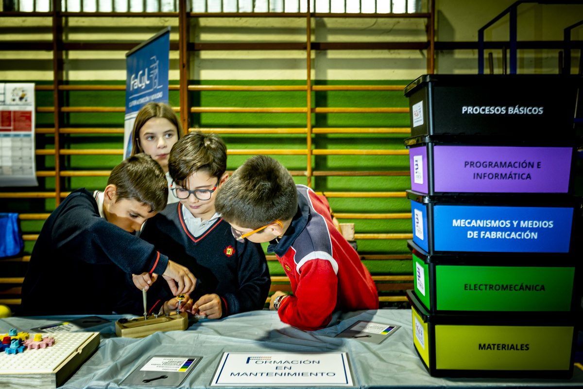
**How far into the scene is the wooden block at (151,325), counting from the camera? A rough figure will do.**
About 1.01 m.

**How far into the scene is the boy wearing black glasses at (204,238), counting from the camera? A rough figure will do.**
About 1.35 m.

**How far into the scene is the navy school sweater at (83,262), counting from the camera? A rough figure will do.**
About 1.25 m.

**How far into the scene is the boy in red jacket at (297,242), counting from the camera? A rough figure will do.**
About 1.07 m.

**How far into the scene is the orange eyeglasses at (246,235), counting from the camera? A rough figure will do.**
About 1.05 m.

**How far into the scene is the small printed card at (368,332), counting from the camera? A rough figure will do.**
About 1.00 m.

